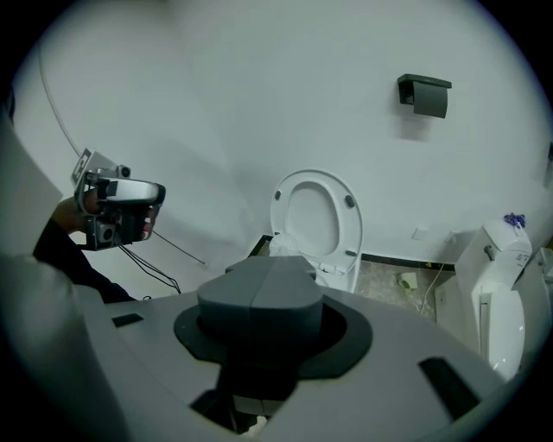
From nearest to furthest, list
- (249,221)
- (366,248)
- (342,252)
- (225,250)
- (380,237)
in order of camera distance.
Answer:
(342,252) → (380,237) → (366,248) → (225,250) → (249,221)

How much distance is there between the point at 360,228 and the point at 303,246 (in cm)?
25.9

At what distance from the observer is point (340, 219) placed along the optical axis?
392 mm

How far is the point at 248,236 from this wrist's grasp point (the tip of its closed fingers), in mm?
1096

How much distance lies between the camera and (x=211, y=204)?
33.10 inches

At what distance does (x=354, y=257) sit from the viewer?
41.8 cm

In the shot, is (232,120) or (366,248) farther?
(366,248)

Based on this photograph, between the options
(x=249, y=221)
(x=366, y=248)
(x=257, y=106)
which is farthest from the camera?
(x=249, y=221)

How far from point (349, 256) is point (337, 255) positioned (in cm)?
4.7

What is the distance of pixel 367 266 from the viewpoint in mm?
856

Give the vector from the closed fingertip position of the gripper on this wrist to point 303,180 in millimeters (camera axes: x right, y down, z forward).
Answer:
(98, -180, 310)

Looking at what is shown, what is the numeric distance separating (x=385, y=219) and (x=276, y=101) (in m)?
0.85

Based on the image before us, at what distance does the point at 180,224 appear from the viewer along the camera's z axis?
66.7 centimetres

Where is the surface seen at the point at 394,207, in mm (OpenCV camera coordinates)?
(625, -60, 549)

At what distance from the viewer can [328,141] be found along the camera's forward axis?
52.4cm

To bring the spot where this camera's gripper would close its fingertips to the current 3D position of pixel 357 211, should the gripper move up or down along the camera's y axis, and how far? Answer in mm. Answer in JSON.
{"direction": "up", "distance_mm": 74}

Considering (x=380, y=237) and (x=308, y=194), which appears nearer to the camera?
(x=308, y=194)

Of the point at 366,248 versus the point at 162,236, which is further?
the point at 366,248

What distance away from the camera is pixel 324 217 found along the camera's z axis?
46.7 cm

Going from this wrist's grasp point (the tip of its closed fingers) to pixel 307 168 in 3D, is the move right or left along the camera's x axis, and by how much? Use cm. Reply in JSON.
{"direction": "right", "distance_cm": 10.5}

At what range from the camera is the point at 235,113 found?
623 millimetres

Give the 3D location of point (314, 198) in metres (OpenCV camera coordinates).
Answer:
(0.139, -0.072, 0.453)

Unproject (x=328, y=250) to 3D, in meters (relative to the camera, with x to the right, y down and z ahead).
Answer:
(0.211, 0.128, 0.495)

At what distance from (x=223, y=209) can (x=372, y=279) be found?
4.003 feet

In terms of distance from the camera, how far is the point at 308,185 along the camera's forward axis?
1.406 feet

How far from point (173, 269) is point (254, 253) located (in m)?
0.74

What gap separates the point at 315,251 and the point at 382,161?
506 mm
